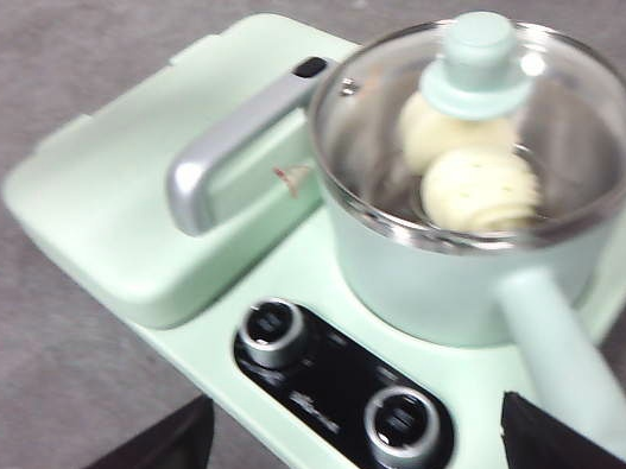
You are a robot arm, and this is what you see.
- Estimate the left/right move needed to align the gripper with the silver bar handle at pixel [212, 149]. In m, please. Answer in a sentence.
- Compared with the fingertips, the silver bar handle at pixel [212, 149] sits off to the side by 0.077 m to the left.
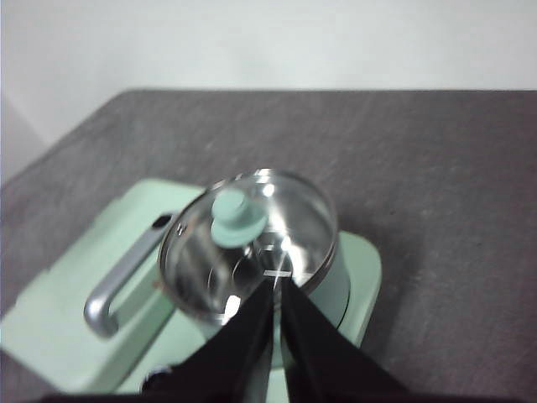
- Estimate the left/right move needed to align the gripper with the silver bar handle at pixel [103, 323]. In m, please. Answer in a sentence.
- Compared with the fingertips, the silver bar handle at pixel [103, 323] sits off to the side by 0.153 m to the left.
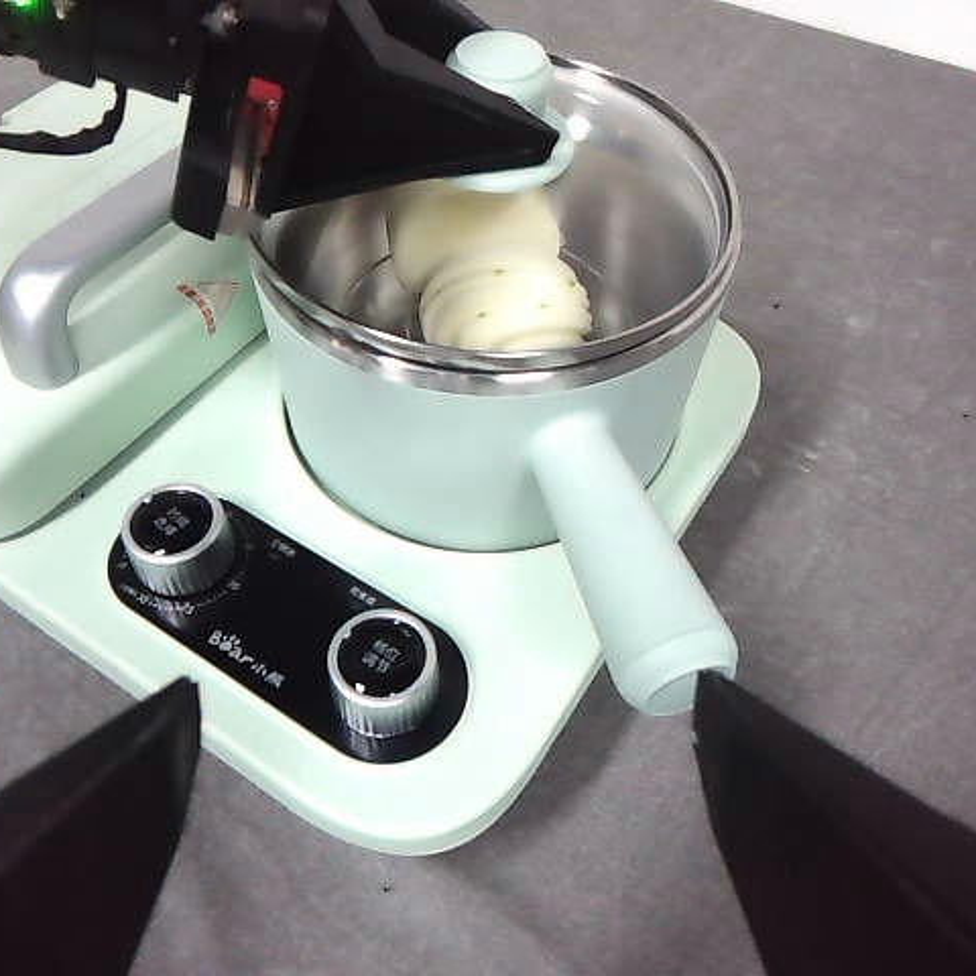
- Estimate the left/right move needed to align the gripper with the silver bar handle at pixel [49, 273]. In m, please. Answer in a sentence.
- Compared with the fingertips, the silver bar handle at pixel [49, 273] sits off to the side by 0.128 m to the left.
